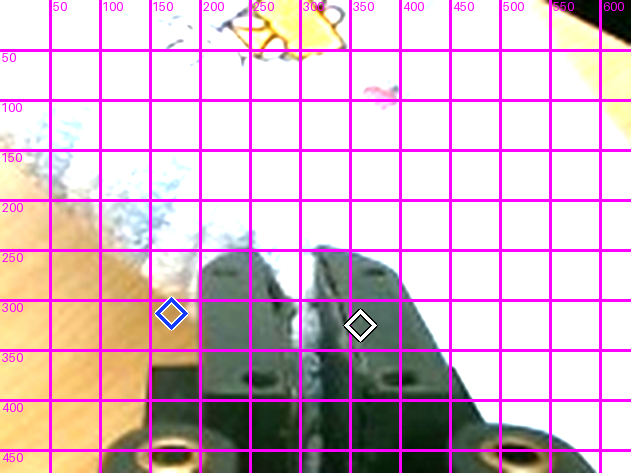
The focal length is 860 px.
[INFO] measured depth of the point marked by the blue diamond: 26 centimeters
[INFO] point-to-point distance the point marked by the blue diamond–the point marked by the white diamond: 18 centimeters
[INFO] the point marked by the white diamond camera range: 9 centimeters
